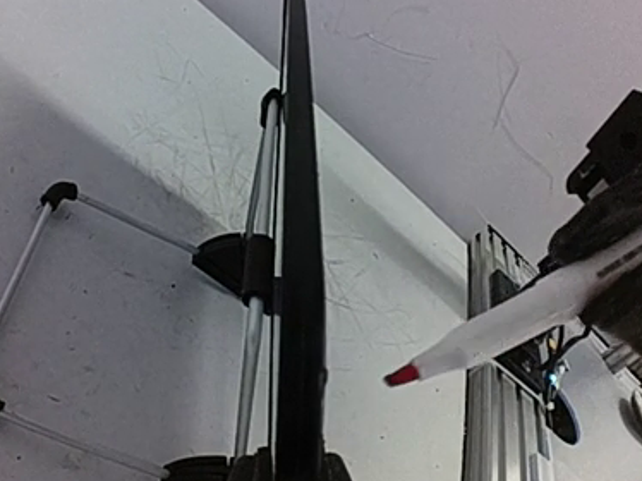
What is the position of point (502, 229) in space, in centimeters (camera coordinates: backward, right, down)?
(-80.0, 25.5, -1.3)

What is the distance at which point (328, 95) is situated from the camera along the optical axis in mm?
773

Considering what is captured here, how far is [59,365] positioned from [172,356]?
2.74 inches

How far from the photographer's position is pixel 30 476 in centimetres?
21.0

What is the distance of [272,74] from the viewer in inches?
28.49

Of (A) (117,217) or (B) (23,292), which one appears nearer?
(B) (23,292)

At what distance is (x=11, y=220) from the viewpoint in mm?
290

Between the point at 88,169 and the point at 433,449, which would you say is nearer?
the point at 88,169

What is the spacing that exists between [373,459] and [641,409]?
0.596 metres

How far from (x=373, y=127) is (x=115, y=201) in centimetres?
47.8

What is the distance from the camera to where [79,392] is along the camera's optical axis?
0.840 feet

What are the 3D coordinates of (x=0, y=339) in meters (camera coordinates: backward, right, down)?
(-0.242, -0.148, 0.049)

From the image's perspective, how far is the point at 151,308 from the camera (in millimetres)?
326

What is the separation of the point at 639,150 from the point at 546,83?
594 mm

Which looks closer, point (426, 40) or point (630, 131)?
point (630, 131)

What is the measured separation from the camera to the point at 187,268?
0.371 m

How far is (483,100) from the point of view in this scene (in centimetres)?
73.7

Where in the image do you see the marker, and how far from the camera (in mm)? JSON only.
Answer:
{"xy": [567, 296], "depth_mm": 102}
